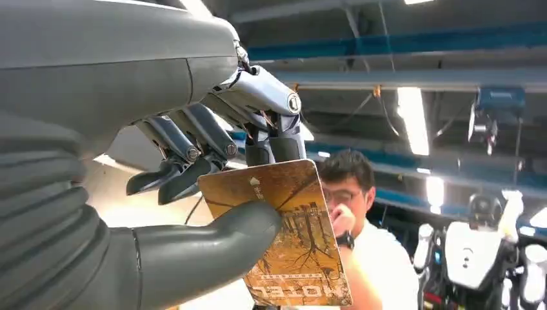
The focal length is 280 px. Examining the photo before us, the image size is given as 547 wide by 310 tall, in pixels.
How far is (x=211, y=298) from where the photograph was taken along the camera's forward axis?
0.509 metres

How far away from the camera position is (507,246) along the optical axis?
1.587 metres
